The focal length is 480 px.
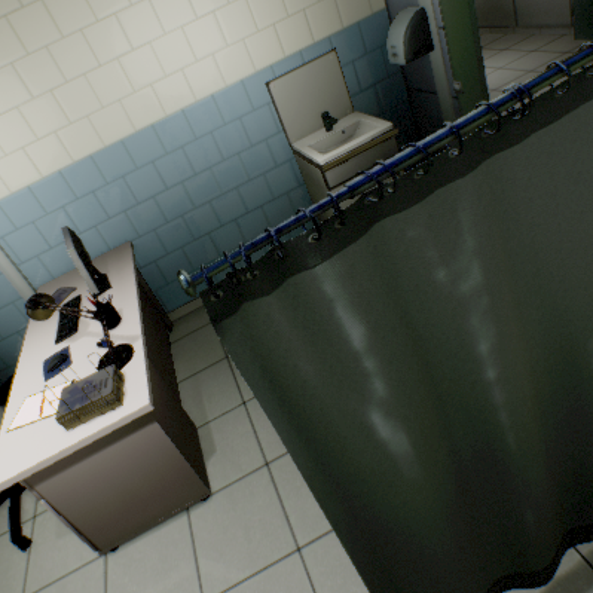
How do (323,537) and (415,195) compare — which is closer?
(415,195)

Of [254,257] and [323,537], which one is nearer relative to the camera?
[323,537]

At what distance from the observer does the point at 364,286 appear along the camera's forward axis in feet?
3.04

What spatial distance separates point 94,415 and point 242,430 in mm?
1068

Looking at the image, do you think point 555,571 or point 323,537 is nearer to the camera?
point 555,571

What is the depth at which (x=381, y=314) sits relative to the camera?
0.98 meters

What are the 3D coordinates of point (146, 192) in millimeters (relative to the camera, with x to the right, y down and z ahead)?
(-1173, -817, 3542)

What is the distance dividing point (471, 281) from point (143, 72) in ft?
9.71

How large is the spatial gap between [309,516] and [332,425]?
1.60 metres

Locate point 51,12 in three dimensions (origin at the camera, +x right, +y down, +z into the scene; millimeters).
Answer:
(-1579, -1831, 2747)

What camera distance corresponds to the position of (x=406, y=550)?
145cm

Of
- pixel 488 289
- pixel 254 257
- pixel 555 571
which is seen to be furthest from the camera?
pixel 254 257

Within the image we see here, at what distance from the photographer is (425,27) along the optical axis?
3154 millimetres

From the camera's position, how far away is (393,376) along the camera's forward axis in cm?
106

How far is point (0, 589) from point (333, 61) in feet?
13.3

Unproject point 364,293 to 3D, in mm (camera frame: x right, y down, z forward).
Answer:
(128, -11, 935)

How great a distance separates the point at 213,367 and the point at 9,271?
171 centimetres

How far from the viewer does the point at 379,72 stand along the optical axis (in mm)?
3735

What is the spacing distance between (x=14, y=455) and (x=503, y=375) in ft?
6.95

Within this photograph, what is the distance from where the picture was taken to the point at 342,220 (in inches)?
31.7

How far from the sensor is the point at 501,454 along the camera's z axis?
4.57 ft

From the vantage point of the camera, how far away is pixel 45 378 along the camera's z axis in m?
2.58

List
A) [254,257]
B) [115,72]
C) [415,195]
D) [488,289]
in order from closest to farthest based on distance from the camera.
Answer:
[415,195] < [488,289] < [115,72] < [254,257]
